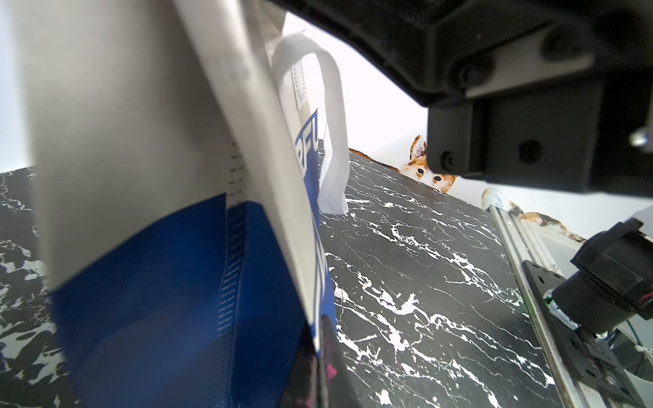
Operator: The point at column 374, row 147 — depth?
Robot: approximately 66.3 cm
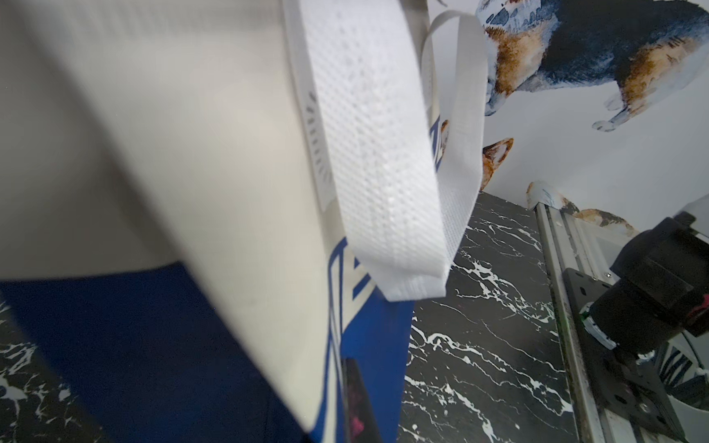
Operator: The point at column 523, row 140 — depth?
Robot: approximately 56.1 cm
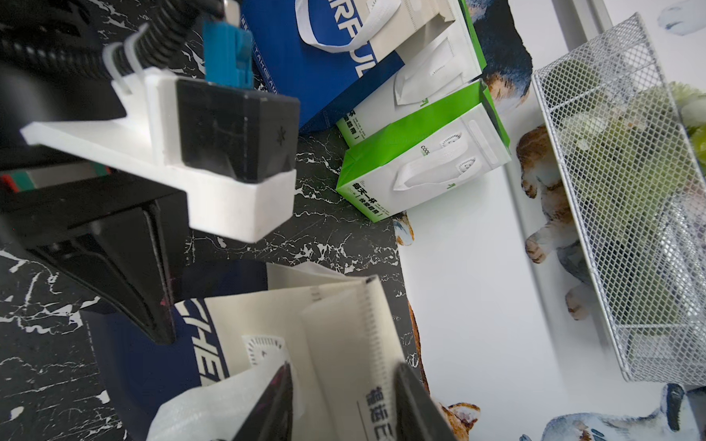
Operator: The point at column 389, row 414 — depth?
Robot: approximately 8.2 cm
